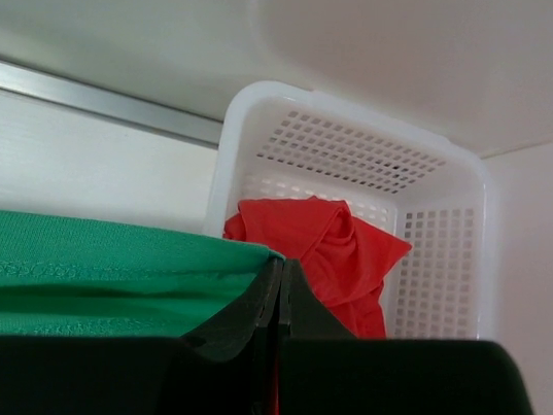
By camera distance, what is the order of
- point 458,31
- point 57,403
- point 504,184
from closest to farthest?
point 57,403
point 458,31
point 504,184

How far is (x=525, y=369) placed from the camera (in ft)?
1.044

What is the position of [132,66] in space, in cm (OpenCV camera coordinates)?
(-11.5, -11.3, 33.1)

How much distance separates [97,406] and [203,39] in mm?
280

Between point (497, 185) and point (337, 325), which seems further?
point (497, 185)

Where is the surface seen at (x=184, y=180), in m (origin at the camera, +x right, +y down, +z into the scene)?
(-0.083, -0.024, 0.374)

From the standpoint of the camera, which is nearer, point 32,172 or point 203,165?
point 32,172

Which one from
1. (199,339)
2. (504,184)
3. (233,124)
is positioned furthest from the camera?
(504,184)

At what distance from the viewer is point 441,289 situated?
388 millimetres

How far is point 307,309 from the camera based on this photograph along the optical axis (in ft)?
0.306

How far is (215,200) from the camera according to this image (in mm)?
279

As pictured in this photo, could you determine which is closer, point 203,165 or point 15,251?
point 15,251

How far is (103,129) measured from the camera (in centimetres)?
35.3

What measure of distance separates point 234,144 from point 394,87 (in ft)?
0.417

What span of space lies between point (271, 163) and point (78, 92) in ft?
0.583

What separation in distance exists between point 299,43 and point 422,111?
0.419 feet

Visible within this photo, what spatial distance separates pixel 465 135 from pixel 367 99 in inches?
4.27

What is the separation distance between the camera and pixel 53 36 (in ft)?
0.995

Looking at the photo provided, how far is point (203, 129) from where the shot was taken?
40.0cm

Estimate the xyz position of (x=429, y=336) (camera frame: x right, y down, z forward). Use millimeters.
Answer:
(151, 127, 386)

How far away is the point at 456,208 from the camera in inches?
15.57

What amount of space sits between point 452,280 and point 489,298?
3.7 centimetres

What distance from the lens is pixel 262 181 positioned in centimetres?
40.0
